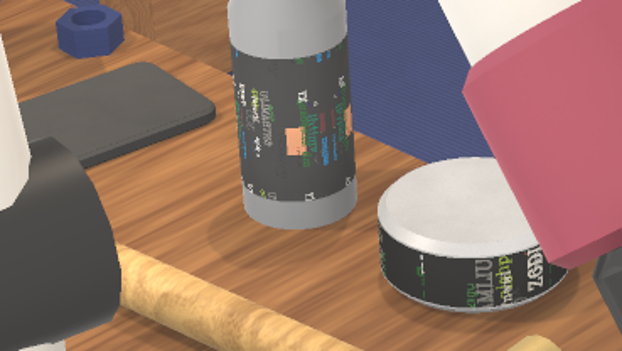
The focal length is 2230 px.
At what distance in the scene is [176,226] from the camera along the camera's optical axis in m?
1.061

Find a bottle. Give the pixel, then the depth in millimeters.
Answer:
(290, 80), 1014 millimeters

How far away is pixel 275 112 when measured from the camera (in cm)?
102.3

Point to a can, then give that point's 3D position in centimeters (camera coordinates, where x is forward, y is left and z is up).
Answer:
(461, 240), at (96.6, -6.4, -2.8)

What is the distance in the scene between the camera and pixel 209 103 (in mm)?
1153

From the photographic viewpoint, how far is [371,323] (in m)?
0.978

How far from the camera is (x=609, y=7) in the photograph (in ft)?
1.337

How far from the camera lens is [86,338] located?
980 millimetres

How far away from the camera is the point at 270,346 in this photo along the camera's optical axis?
0.929 meters

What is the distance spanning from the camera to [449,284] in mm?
971
